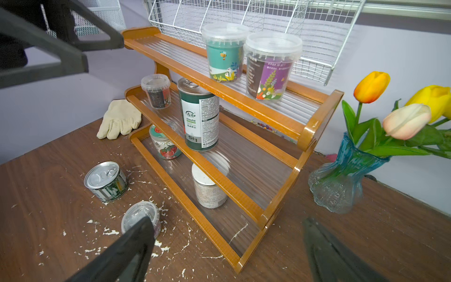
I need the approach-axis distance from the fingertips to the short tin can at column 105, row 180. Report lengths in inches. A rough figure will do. 9 in forward.
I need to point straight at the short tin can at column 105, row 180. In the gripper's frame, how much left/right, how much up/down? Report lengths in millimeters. The sideways and vertical offset from the gripper's axis to the short tin can at column 105, row 180 is 297 mm left and 171 mm down.
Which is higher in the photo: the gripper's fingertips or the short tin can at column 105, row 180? In the photo, the short tin can at column 105, row 180 appears higher than the gripper's fingertips.
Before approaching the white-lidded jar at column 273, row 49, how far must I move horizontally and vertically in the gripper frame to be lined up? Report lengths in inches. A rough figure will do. The in-plane displacement from the gripper axis to the white-lidded jar at column 273, row 49 amounts to 2 in right and 4 in up.
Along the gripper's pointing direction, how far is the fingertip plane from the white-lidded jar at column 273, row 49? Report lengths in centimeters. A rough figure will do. About 13 cm.
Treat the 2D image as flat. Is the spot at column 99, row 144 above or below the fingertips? The spot at column 99, row 144 appears above the fingertips in the 2D image.
